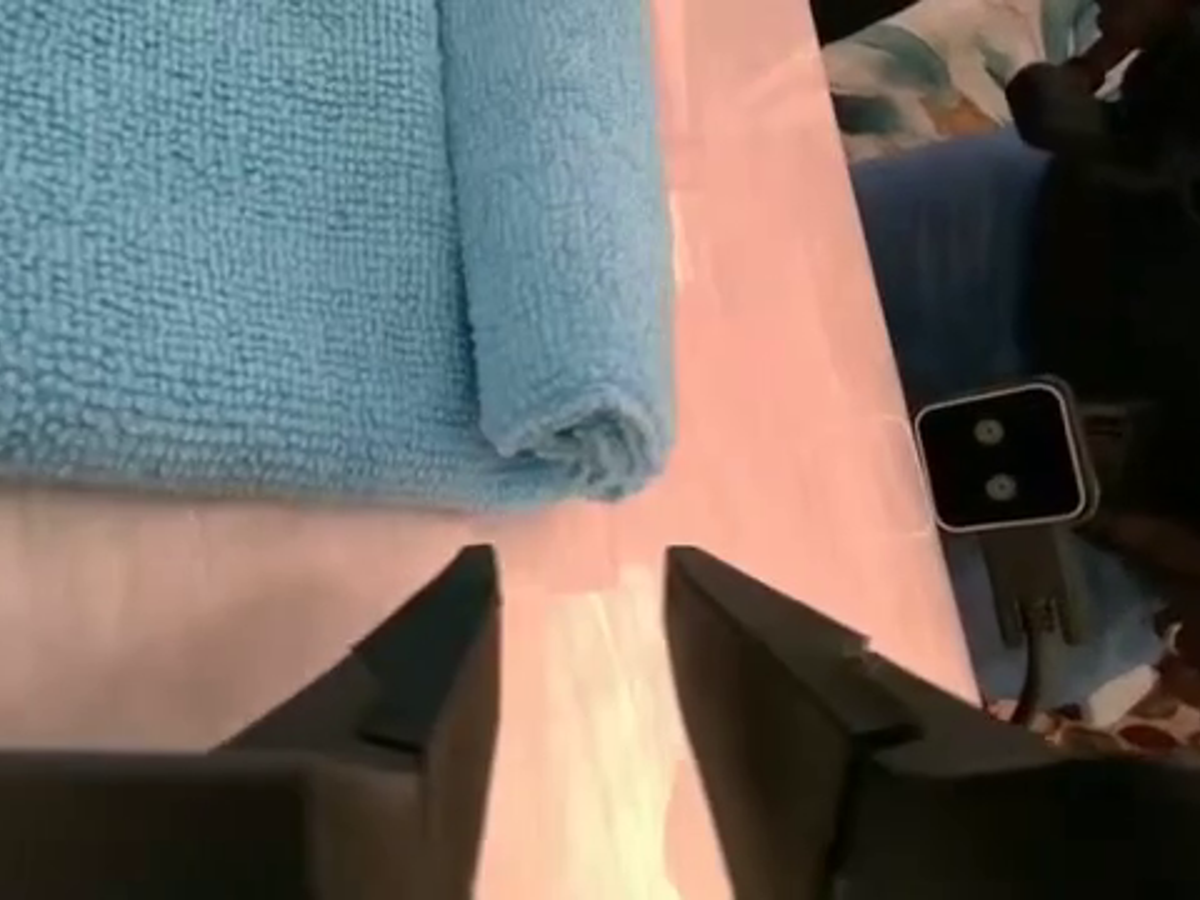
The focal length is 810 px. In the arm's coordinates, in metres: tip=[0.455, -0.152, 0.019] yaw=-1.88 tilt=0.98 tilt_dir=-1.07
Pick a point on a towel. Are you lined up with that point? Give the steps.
Towel: at (181, 246)
Where the gripper would land if lowered vertically: (481, 610)
Gap right in the picture ≈ -0.053 m
Gap up in the picture ≈ 0.040 m
Picture right, in the arm's axes = (cos(yaw), sin(yaw)) = (cos(-1.88), sin(-1.88)) = (-0.304, -0.953)
Picture up, in the arm's axes = (-sin(yaw), cos(yaw)) = (0.953, -0.304)
Move = gap right · picture right + gap up · picture up = -0.053 · (-0.304, -0.953) + 0.040 · (0.953, -0.304) = (0.054, 0.038) m
New position = tip + move = (0.455, -0.152) + (0.054, 0.038) = (0.509, -0.114) m
Distance to move = √(0.054² + 0.038²) = 0.066 m
Lined up (within 0.02 m)? 0.066 ≥ 0.02, so no
